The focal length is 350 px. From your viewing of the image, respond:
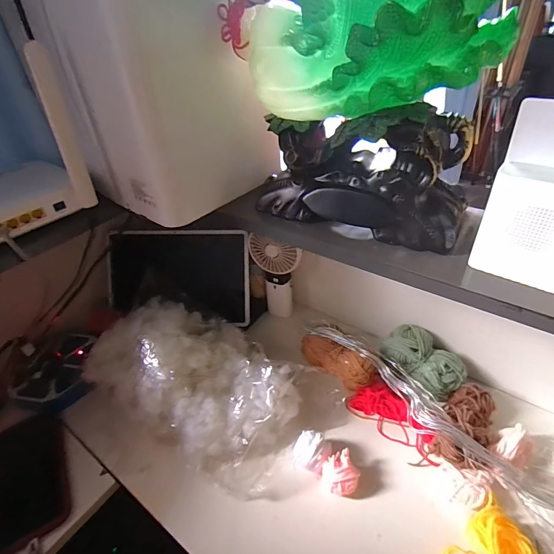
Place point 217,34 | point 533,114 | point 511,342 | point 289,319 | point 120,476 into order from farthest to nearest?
point 289,319, point 511,342, point 120,476, point 217,34, point 533,114

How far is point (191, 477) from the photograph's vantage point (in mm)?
408

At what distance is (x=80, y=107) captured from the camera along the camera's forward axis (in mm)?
390

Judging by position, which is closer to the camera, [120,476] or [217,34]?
[217,34]

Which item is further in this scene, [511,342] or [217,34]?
[511,342]

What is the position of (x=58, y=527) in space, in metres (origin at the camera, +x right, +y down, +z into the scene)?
(-0.244, 0.279, 0.394)

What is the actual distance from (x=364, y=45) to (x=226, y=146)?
0.196 metres

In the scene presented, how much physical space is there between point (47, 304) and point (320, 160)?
1.335 ft

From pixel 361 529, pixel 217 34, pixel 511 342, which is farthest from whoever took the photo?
pixel 511 342

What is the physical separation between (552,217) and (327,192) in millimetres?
192

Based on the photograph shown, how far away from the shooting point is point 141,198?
1.350 ft

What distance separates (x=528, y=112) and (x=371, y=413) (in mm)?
380

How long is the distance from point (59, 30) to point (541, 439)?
0.693 metres

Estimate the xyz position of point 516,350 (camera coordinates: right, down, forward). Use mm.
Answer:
(347, 106, 512)

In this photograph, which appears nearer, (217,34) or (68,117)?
(217,34)

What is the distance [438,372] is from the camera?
0.465 metres

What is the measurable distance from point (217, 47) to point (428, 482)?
0.520 meters

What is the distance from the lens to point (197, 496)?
40.0 cm

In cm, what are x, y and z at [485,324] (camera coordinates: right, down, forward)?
(31.8, 7.2, 53.9)

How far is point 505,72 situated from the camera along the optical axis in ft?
6.587

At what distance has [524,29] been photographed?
205.9 cm

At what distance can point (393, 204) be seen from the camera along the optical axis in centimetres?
34.2

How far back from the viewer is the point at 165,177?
1.255 feet
